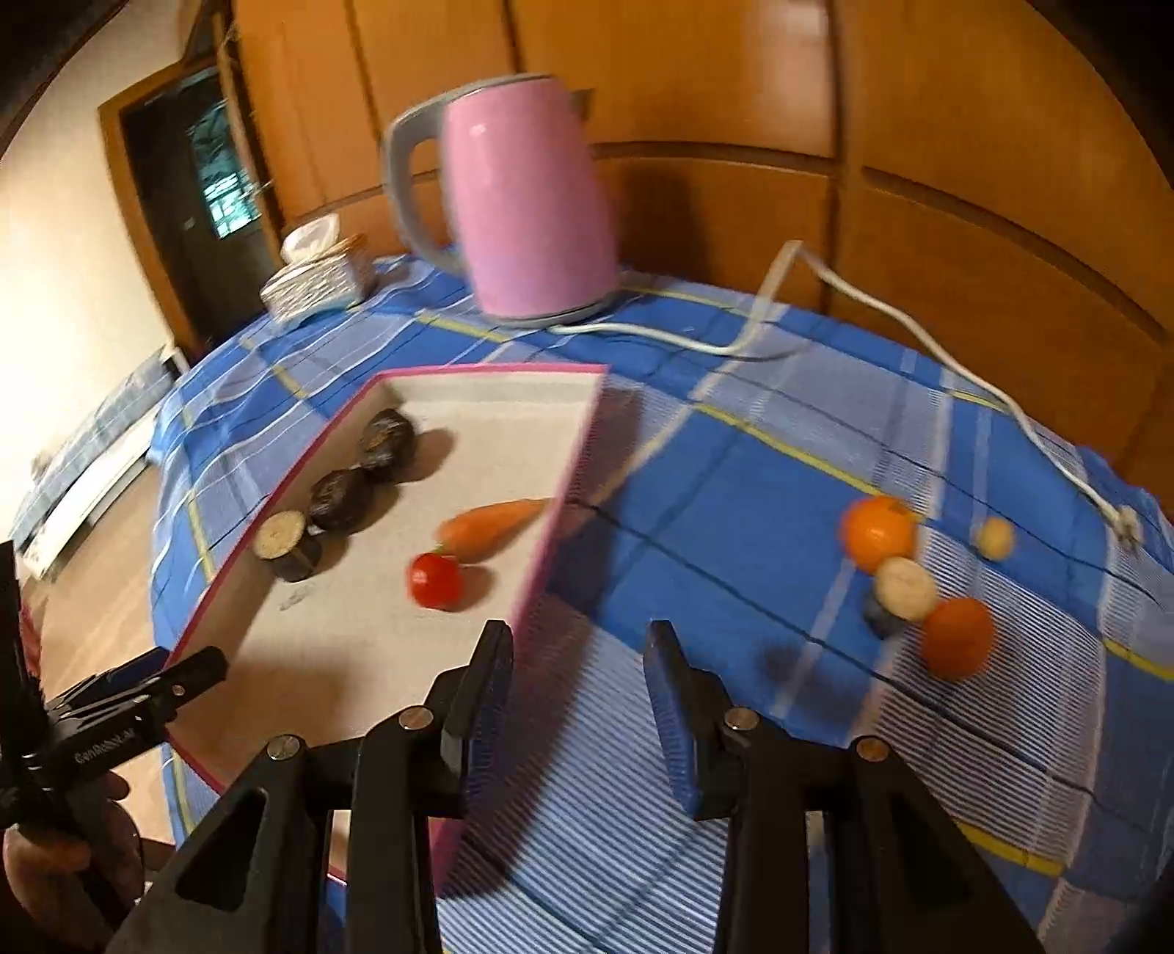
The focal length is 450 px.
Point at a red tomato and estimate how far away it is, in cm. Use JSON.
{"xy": [434, 574], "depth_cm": 18.6}
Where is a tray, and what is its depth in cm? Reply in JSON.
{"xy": [328, 654], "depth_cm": 18.8}
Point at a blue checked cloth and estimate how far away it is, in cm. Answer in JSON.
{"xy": [719, 475], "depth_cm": 23.9}
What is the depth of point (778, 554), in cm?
20.4
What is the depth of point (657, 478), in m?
0.242
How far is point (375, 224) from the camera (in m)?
0.726
